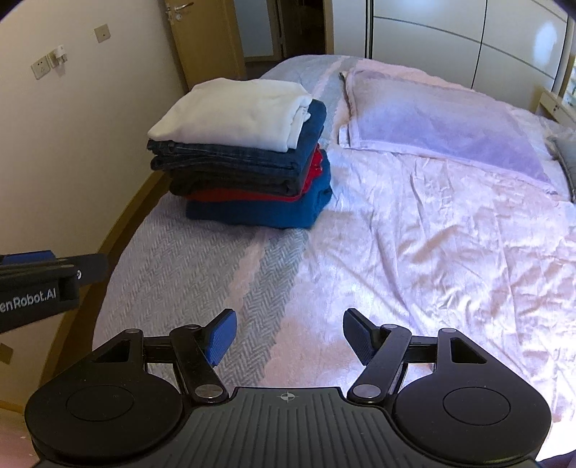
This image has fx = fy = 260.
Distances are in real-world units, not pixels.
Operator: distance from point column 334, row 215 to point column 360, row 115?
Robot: 32.1 centimetres.
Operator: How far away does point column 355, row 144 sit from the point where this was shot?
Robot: 62.7 centimetres.
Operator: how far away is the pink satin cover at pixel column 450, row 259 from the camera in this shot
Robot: 43.5 centimetres.
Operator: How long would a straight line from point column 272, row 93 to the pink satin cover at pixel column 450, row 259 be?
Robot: 44.2 centimetres.
